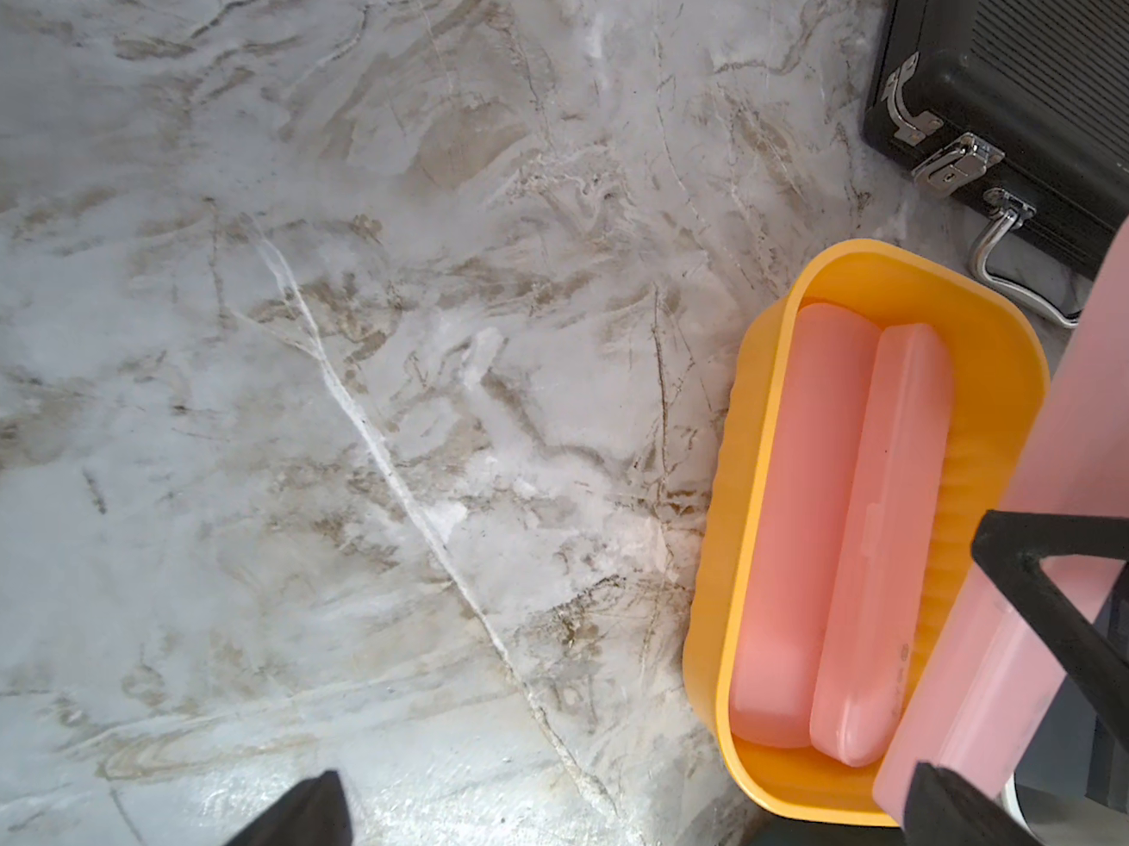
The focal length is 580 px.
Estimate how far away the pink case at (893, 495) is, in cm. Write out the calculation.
Physical size ≈ 21.1 cm
Edges: (847, 763), (923, 324)
Apparent size = √((923 - 847)² + (763 - 324)²) = 446 px
Depth = focal length · physical size / apparent size = 580 · 21.1 / 446 = 27.4 cm
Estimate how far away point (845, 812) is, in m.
0.255
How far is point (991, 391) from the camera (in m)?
0.322
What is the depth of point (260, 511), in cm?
24.3
